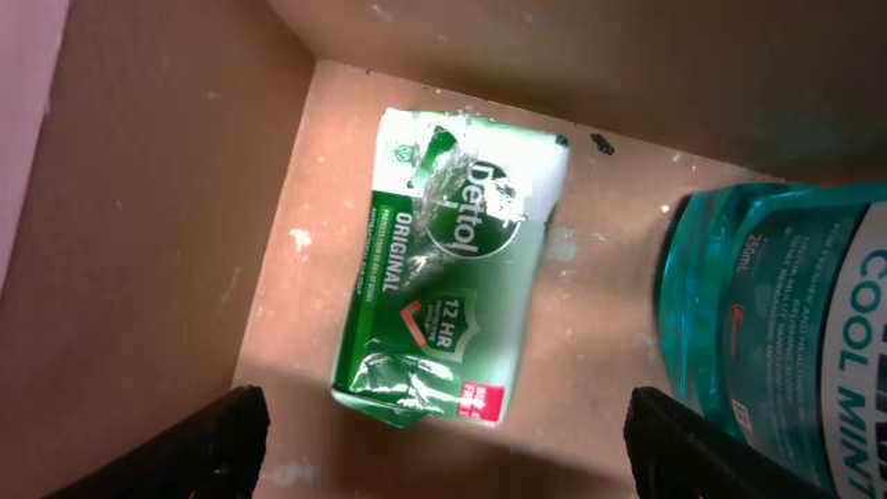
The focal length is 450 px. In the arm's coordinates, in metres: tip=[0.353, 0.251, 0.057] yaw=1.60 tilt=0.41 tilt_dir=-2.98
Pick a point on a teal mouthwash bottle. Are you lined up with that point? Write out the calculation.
Teal mouthwash bottle: at (792, 333)
Where the gripper would land: (449, 350)
Gap right in the image ~ 0.071 m
Gap up in the image ~ 0.018 m
Image right, in the arm's axes = (cos(yaw), sin(yaw)) = (cos(1.60), sin(1.60)) = (-0.029, 1.000)
Image up, in the arm's axes = (-sin(yaw), cos(yaw)) = (-1.000, -0.029)
Move = gap right * image right + gap up * image up = 0.071 * (-0.029, 1.000) + 0.018 * (-1.000, -0.029) = (-0.020, 0.070) m
Target = tip + move = (0.353, 0.251) + (-0.020, 0.070) = (0.333, 0.321) m
Length of the move = sqrt((-0.020)**2 + 0.070**2) = 0.073 m
Lined up (within 0.02 m)? 0.073 >= 0.02, so no
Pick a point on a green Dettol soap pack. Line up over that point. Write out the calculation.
Green Dettol soap pack: at (451, 304)
Where the gripper would land: (449, 350)
Gap right in the image ~ 0.001 m
Gap up in the image ~ 0.015 m
Image right, in the arm's axes = (cos(yaw), sin(yaw)) = (cos(1.60), sin(1.60)) = (-0.029, 1.000)
Image up, in the arm's axes = (-sin(yaw), cos(yaw)) = (-1.000, -0.029)
Move = gap right * image right + gap up * image up = 0.001 * (-0.029, 1.000) + 0.015 * (-1.000, -0.029) = (-0.015, 0.001) m
Target = tip + move = (0.353, 0.251) + (-0.015, 0.001) = (0.338, 0.252) m
Length of the move = sqrt((-0.015)**2 + 0.001**2) = 0.015 m
Lined up before moving (within 0.02 m)? 0.015 < 0.02, so yes
